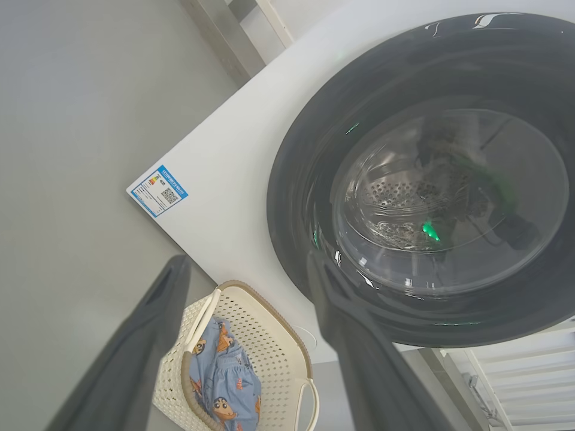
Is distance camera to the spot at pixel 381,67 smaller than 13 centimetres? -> nope
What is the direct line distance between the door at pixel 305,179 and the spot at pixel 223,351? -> 0.312 metres
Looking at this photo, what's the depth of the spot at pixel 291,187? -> 0.400 metres
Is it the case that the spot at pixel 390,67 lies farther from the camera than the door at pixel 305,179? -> nope
